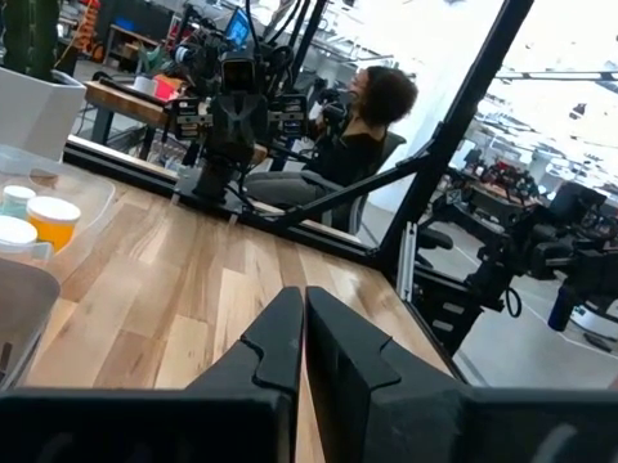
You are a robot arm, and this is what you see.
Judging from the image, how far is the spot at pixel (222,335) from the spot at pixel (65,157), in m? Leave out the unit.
0.49
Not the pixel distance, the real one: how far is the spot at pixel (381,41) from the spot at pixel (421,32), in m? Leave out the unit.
0.46
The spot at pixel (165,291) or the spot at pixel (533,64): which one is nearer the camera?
spot at pixel (165,291)
